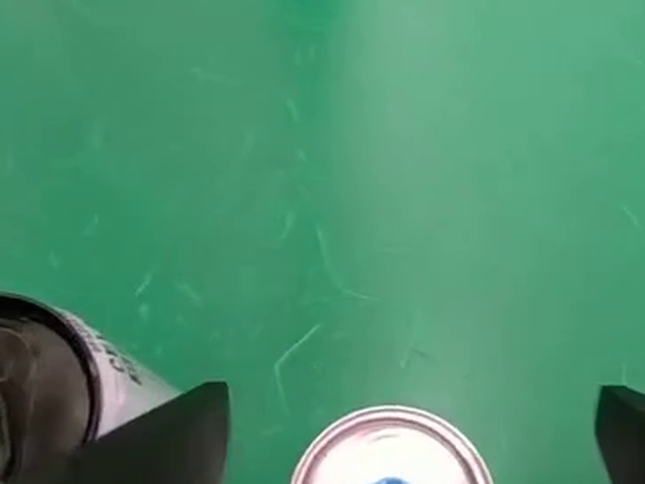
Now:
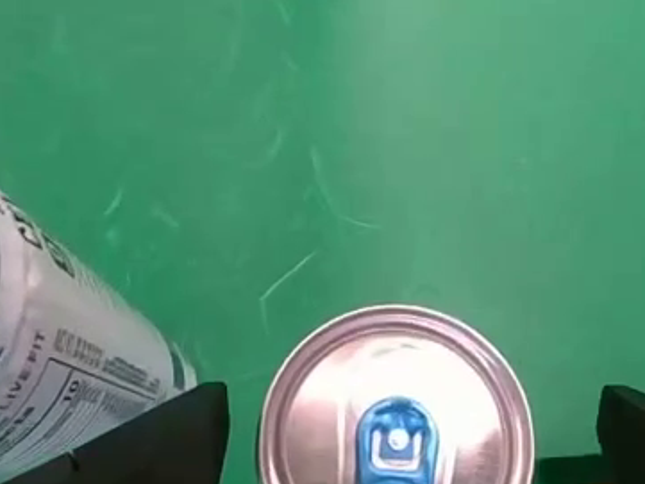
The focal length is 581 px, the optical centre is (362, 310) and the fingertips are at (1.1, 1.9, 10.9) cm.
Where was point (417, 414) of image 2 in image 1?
out of view
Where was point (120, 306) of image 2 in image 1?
[163, 389]
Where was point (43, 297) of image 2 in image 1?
[126, 410]
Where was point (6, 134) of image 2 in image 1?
[48, 219]
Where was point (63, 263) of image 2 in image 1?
[134, 375]
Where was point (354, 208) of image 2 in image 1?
[356, 282]
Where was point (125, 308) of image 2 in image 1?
[165, 387]
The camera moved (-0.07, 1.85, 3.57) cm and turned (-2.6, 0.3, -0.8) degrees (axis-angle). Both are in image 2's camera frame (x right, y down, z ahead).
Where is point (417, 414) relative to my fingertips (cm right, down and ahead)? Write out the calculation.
In image 1: out of view, so can't triangulate
Depth by eye ≈ 11.2 cm
Right of the camera = (x - centre x) * depth / focal length = (417 - 362) * 11.2 / 581 = 1.1 cm
Down from the camera = (y - centre y) * depth / focal length = (414 - 310) * 11.2 / 581 = 2.0 cm
From the fingertips = (right, down, depth) - fingertips = (1.1, 2.0, 11.2) - (1.1, 1.9, 10.9) = (0.0, 0.1, 0.3) cm
Between the fingers? yes
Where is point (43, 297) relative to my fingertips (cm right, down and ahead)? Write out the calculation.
In image 1: (126, 410)
Lens distortion: small
With the camera's turn undone = (126, 410) rotated by (2.6, -0.3, 0.8) degrees = (123, 380)
Disparity in y = 380 - 297 = 83 px
Pixels from centre = 380 - 310 = 70 px
Depth = (focal length * move down - pixels from centre * move ahead) / disparity = (581 * 1.85 - 70 * 3.57) / 83 = (1074.85 - 249.9) / 83 = 824.95 / 83 = 9.9 cm
Right of the camera = (x - centre x) * depth / focal length = (43 - 362) * 9.9 / 581 = -5.4 cm
Down from the camera = (y - centre y) * depth / focal length = (297 - 310) * 9.9 / 581 = -0.2 cm
From the fingertips = (right, down, depth) - fingertips = (-5.4, -0.2, 9.9) - (1.1, 1.9, 10.9) = (-6.5, -2.1, -1.0) cm
Between the fingers? no
